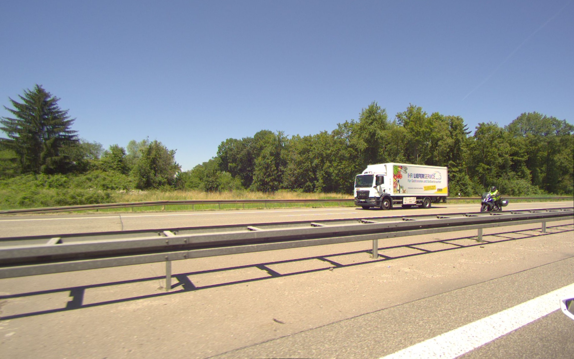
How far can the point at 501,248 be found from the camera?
22.6 ft

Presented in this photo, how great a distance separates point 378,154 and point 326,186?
1609 centimetres

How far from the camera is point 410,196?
969 inches

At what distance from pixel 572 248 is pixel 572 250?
197 mm

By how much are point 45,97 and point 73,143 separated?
7832 mm

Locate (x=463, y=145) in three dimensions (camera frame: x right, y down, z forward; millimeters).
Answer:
(40848, -8051, 68893)

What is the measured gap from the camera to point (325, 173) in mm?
72530

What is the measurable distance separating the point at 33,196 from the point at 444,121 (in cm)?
7567

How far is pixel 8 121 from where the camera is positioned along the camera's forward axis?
4279 centimetres

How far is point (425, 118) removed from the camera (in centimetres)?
5609

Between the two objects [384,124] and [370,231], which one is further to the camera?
[384,124]

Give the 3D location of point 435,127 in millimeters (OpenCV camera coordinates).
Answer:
(32563, -11669, 65728)

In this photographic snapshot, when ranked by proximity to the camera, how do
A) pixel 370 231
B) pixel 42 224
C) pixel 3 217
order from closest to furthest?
pixel 370 231 < pixel 42 224 < pixel 3 217

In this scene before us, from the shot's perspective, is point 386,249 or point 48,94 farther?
point 48,94

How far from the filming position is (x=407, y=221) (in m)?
6.01

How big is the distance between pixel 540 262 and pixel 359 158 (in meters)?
54.5

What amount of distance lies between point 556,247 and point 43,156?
190ft

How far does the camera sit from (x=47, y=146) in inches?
1773

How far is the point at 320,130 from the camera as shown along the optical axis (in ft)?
257

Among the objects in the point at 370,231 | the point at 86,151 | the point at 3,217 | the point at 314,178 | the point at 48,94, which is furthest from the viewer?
the point at 314,178

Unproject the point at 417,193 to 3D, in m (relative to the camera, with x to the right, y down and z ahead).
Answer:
(11.28, 0.96, 25.85)

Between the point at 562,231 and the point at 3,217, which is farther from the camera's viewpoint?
the point at 3,217

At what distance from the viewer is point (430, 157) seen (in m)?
78.7
